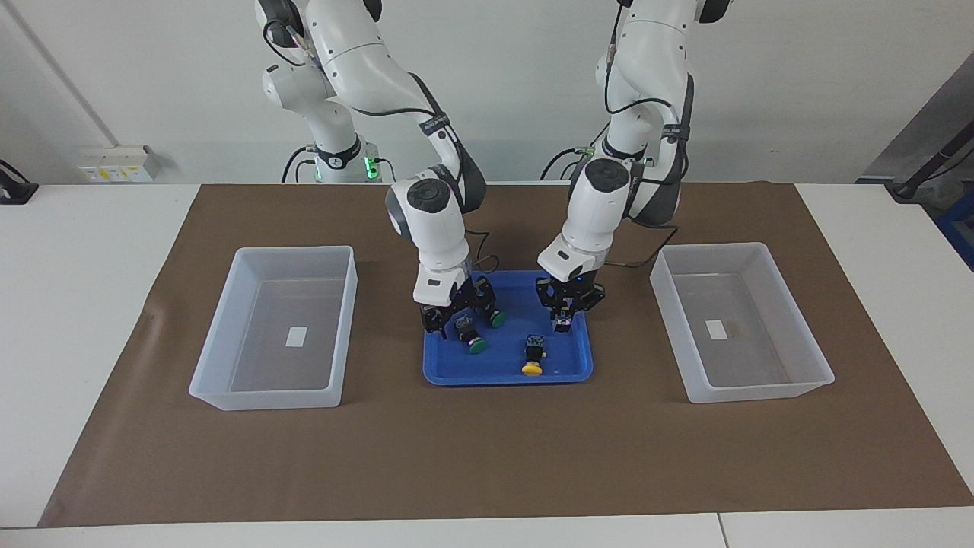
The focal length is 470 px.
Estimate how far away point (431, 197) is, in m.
0.713
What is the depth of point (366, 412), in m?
0.881
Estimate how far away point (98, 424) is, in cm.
85.5
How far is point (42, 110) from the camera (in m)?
1.690
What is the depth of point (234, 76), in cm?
162.2
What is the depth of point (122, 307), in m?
1.002
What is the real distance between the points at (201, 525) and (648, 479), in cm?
75.7
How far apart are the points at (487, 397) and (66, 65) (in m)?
1.810
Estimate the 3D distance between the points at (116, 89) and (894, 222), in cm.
245.7
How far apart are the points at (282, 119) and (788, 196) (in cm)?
171.2
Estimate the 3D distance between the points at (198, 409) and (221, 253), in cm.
37.7
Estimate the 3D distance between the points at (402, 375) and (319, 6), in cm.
65.0
